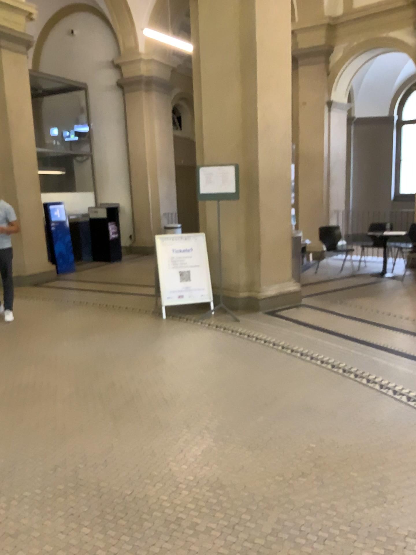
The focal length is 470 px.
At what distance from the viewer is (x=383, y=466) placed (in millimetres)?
2539

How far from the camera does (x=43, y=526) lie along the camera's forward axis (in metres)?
2.19

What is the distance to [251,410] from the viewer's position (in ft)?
10.6

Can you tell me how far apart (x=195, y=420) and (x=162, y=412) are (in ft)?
0.90

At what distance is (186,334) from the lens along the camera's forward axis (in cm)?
498

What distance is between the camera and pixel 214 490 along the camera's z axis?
93.9 inches

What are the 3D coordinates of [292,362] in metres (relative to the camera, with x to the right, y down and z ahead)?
(0.74, 0.76, 4.11)

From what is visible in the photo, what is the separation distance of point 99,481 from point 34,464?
1.51ft

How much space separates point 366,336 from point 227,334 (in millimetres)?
1409

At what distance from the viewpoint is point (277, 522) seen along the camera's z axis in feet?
7.03

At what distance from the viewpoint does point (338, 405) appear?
10.7 feet

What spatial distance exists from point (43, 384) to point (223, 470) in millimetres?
1932

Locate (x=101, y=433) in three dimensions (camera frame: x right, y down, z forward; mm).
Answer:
(-688, 1013, 2990)

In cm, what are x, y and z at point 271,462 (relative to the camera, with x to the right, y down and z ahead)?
(35, 104, 261)

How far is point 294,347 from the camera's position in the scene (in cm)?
447

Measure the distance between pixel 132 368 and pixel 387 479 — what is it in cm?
232

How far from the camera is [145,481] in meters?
2.48
